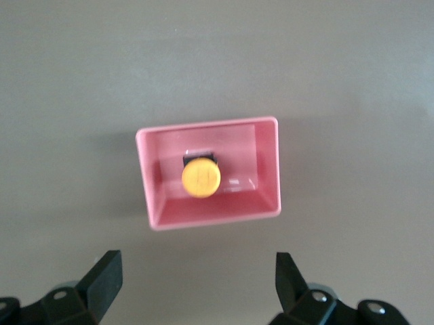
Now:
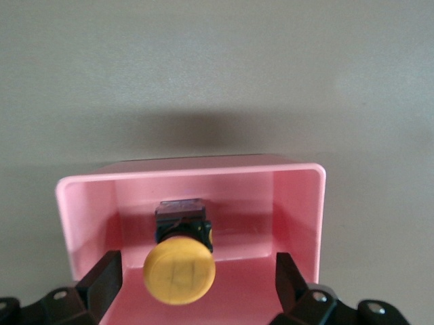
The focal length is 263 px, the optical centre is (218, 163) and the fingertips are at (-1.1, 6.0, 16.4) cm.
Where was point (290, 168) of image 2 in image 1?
[258, 120]
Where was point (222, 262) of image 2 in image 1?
[225, 192]
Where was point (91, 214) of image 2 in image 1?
[149, 155]
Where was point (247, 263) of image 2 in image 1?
[242, 192]
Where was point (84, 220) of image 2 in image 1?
[147, 156]
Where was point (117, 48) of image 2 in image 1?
[155, 60]
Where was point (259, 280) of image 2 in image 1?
[248, 197]
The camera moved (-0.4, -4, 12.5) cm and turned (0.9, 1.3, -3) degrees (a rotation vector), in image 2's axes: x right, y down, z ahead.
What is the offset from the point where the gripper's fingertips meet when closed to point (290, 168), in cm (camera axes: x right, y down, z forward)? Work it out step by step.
Match in image 1: (258, 120)
Lens distortion: small
Without the rotation = (258, 120) rotated by (-0.9, -1.3, 3) degrees = (254, 126)
Parallax in y = 126 − 168 = -42 px
Pixels from centre = 126 − 163 = -37 px
Depth = (focal length × move down − pixels from centre × move ahead) / parallax = (263 × (-4) − (-37) × 12.5) / (-42) = (-1052 − (-462.5)) / (-42) = -589.5 / (-42) = 14.0 cm
Right of the camera = (x − centre x) × depth / focal length = (290 − 218) × 14.0 / 263 = 3.8 cm
Down from the camera = (y − centre y) × depth / focal length = (168 − 163) × 14.0 / 263 = 0.3 cm
Offset = (right, down, depth) − fingertips = (3.8, 0.3, 14.0) − (-1.1, 6.0, 16.4) = (4.9, -5.7, -2.4) cm
Would the fingertips close on that exact spot? no
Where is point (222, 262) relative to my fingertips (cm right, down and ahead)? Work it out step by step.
Match in image 1: (225, 192)
Lens distortion: small
Without the rotation = (225, 192) rotated by (-0.9, -1.3, 3) degrees = (217, 196)
Parallax in y = 196 − 262 = -66 px
Pixels from centre = 196 − 163 = 33 px
Depth = (focal length × move down − pixels from centre × move ahead) / parallax = (263 × (-4) − 33 × 12.5) / (-66) = (-1052 − 412.5) / (-66) = -1464.5 / (-66) = 22.2 cm
Right of the camera = (x − centre x) × depth / focal length = (222 − 218) × 22.2 / 263 = 0.3 cm
Down from the camera = (y − centre y) × depth / focal length = (262 − 163) × 22.2 / 263 = 8.4 cm
Offset = (right, down, depth) − fingertips = (0.3, 8.4, 22.2) − (-1.1, 6.0, 16.4) = (1.4, 2.4, 5.8) cm
Would the fingertips close on that exact spot? no
